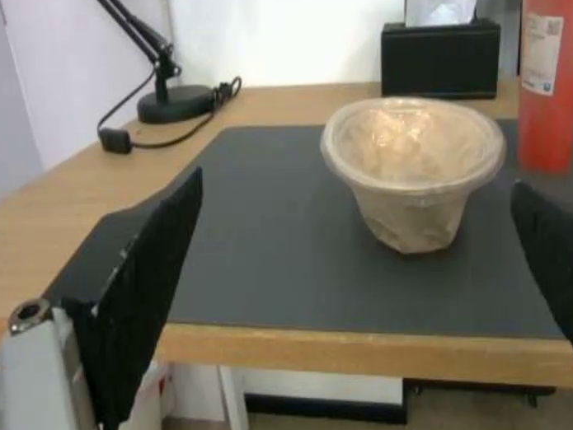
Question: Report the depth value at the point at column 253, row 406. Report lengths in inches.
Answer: 50 inches

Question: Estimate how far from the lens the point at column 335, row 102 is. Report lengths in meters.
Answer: 0.73 meters

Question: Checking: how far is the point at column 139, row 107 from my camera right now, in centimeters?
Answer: 76 centimeters

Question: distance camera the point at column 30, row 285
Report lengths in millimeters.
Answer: 375 millimeters

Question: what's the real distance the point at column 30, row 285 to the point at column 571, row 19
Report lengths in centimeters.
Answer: 53 centimeters

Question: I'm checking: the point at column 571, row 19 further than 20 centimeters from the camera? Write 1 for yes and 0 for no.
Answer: 1

